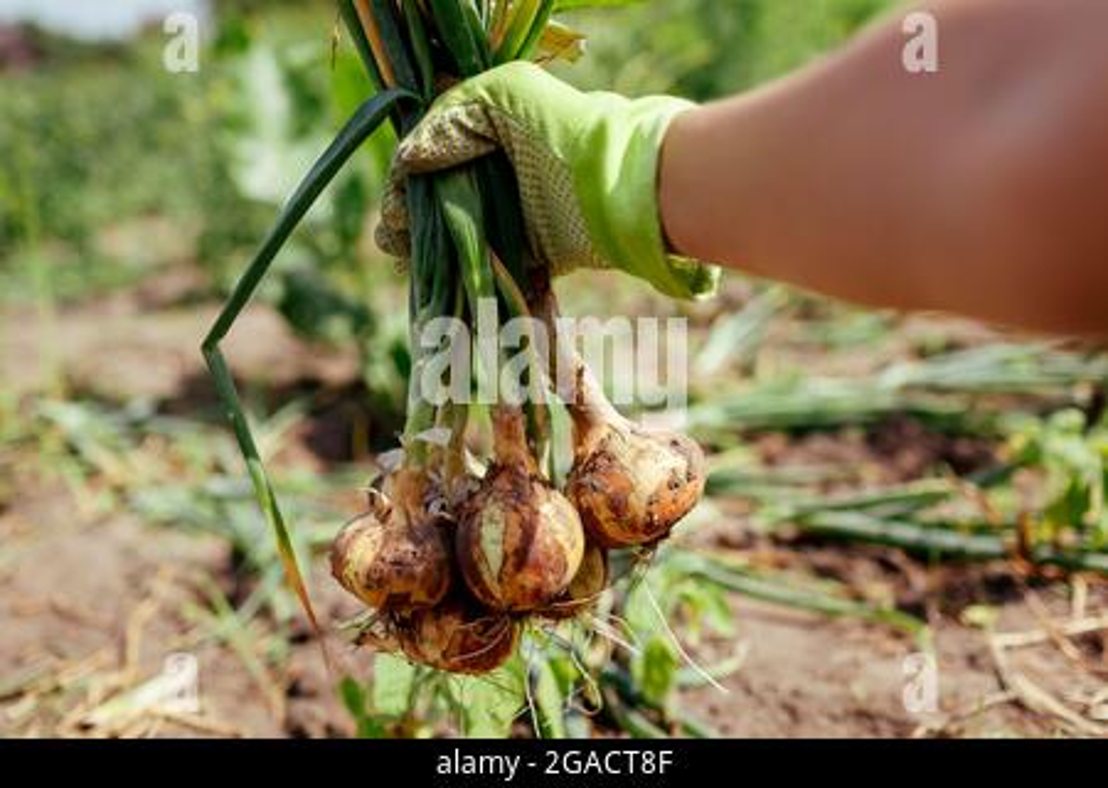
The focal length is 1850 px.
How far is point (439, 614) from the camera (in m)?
0.87
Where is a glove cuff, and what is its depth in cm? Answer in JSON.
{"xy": [636, 195], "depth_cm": 80.7}
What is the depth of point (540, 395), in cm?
87.1
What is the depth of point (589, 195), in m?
0.83
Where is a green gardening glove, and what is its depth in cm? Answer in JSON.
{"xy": [557, 171], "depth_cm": 85.2}
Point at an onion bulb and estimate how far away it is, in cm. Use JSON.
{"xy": [518, 528], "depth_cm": 83.2}
